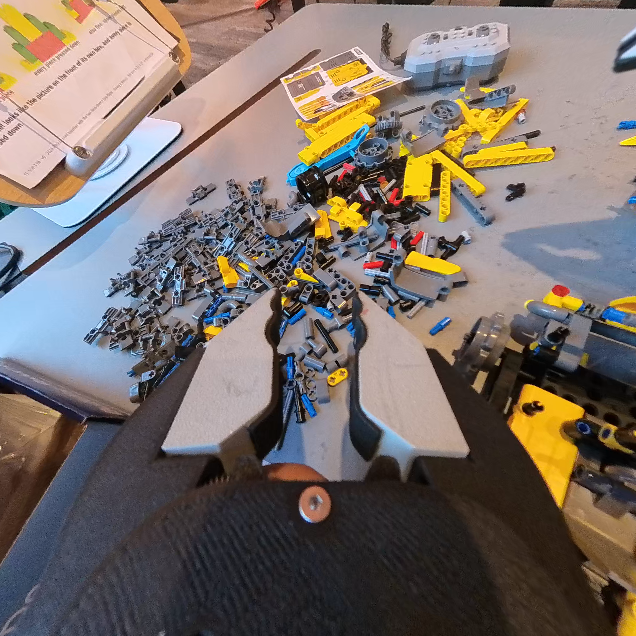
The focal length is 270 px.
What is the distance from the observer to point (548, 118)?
10.15 inches

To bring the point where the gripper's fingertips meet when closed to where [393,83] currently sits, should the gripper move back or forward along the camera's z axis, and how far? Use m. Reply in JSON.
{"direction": "forward", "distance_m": 0.156}

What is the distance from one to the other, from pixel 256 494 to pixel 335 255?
209 mm

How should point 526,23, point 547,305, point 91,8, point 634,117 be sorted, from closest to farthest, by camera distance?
point 547,305 → point 634,117 → point 91,8 → point 526,23

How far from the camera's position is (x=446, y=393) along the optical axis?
0.08 metres

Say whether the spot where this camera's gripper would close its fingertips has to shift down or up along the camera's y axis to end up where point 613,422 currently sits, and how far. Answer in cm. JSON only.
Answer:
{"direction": "down", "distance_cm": 6.4}

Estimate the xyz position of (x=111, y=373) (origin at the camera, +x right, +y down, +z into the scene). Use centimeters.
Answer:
(-17.8, 4.8, 23.1)

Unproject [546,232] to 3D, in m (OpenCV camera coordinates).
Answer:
(0.175, -0.066, 0.205)

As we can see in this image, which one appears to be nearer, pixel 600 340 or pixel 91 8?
pixel 600 340

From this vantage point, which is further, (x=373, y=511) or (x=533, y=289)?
(x=533, y=289)

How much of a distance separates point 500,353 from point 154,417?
15.9 cm

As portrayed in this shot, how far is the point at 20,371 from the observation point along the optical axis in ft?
0.68

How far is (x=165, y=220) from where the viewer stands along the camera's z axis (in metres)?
0.31

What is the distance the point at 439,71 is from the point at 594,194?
0.707 ft

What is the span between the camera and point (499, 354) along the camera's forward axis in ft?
0.47

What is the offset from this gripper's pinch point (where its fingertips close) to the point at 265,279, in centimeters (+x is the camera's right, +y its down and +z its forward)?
(-4.4, -1.7, 7.4)

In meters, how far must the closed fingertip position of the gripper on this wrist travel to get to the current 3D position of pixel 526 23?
0.48

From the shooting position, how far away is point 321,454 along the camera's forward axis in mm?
169

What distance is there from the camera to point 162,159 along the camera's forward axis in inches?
14.95

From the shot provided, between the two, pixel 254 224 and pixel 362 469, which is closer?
pixel 362 469

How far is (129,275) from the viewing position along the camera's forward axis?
26.4 centimetres

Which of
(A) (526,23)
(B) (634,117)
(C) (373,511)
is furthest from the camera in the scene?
(A) (526,23)

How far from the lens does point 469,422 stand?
6.9 cm

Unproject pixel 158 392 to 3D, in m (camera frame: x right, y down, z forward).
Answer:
(-0.046, 0.021, 0.076)

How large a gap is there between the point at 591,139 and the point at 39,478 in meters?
0.48

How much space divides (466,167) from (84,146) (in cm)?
37.0

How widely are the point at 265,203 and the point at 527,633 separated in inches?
12.41
